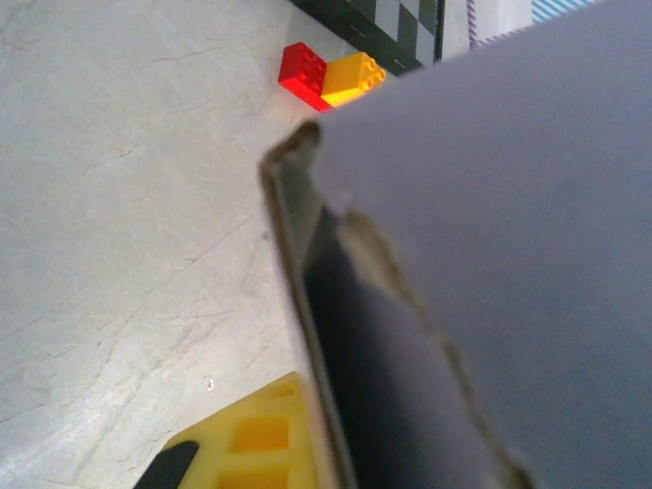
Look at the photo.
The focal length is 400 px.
Taking depth into account, the spot at pixel x=372, y=31 and the spot at pixel x=34, y=240 are 0.32m apart.
Measured point to point, the spot at pixel x=245, y=336 and the spot at pixel x=78, y=77 are 0.20m apart.
The spot at pixel x=168, y=336 is at a depth of 0.26m.
The range from the camera to the spot at pixel x=78, y=77 is 0.21m.
